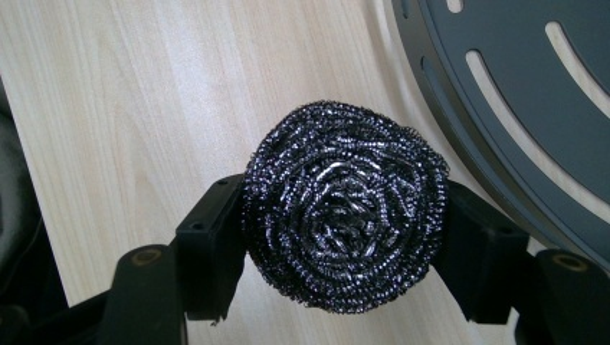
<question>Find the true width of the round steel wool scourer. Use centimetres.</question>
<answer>4.6 centimeters</answer>
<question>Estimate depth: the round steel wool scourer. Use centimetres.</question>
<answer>6.6 centimeters</answer>
